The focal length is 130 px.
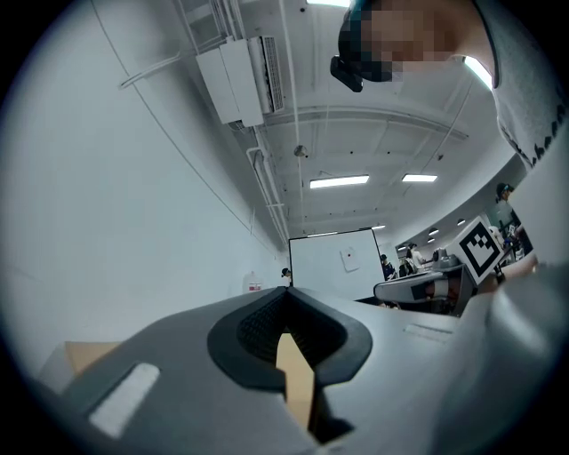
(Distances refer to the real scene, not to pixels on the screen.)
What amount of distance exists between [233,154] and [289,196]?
6.667 feet

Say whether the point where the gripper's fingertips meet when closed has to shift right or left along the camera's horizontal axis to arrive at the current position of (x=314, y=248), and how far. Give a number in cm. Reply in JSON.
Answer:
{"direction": "right", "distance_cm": 35.0}

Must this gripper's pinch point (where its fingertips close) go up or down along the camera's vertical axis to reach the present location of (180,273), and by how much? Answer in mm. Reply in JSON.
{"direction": "down", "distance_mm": 302}

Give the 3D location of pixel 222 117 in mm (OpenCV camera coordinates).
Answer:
(-693, -1197, 1166)

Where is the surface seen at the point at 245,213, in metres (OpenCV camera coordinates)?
(-0.680, -0.209, 2.246)

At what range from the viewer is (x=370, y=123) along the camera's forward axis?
1.857m

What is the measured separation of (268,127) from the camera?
178.6cm

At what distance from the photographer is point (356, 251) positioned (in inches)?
62.95

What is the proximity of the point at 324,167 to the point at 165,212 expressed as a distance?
2940 mm

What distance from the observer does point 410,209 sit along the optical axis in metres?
3.797

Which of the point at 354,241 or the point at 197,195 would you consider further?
the point at 354,241

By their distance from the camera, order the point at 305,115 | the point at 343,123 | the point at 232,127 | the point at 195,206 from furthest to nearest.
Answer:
the point at 343,123 → the point at 305,115 → the point at 232,127 → the point at 195,206

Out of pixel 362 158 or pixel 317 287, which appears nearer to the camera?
pixel 317 287

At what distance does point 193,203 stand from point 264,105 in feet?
4.159

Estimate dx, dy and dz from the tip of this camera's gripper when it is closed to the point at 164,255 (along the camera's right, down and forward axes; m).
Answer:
(-0.815, 0.146, 0.601)

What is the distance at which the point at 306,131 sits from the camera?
2059mm

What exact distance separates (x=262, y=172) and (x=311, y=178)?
153.1 centimetres

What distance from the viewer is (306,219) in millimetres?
4738

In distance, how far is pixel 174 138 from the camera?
0.777 metres

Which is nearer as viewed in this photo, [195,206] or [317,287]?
[195,206]

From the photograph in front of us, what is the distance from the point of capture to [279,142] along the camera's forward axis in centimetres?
220.7

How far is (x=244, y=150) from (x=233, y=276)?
1.911 metres

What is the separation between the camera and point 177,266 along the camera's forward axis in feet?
2.638

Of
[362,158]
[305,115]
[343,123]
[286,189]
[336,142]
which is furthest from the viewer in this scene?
[286,189]

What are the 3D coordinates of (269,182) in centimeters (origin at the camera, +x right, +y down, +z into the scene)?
(-27.1, -75.2, 225.6)

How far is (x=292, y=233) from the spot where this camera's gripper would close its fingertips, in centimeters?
495.7

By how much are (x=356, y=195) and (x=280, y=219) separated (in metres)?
2.445
